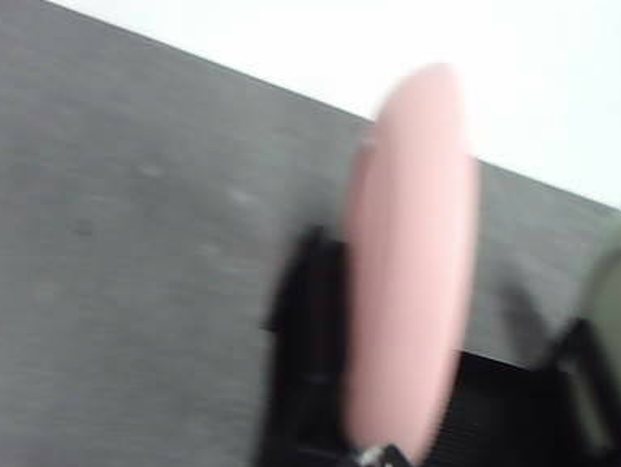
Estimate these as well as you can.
1. In terms of distance from the camera, does pixel (607,298) exceed pixel (245,86)? True or false?
false
2. Are the camera and pixel (160,263) separated by more than 9 inches? True or false?
true
3. Is pixel (459,169) less than 4 inches out from the lens? True or false?
false
4. Please tell me the depth of pixel (538,355) as seen from the camera. [inches]
about 21.2 inches
